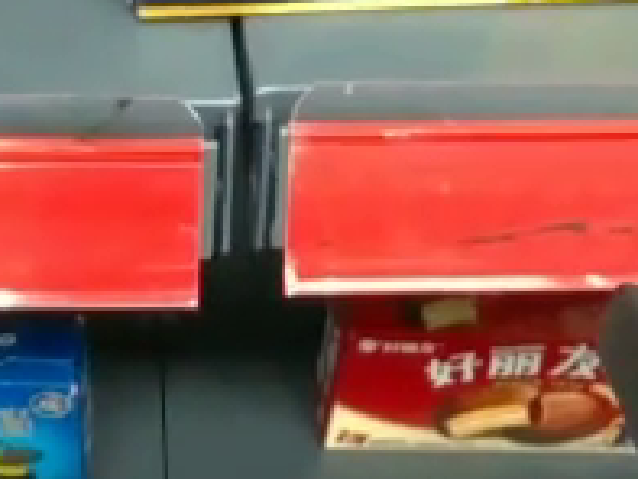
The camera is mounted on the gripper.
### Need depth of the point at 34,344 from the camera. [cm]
Maybe 54 cm.

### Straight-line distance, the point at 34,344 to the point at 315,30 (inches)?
Just about 13 in.

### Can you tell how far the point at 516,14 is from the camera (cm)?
I'd estimate 27 cm.

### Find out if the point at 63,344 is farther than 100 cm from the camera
Nope

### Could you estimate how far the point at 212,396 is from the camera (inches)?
Somewhere near 27 in.

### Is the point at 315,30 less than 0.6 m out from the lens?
Yep

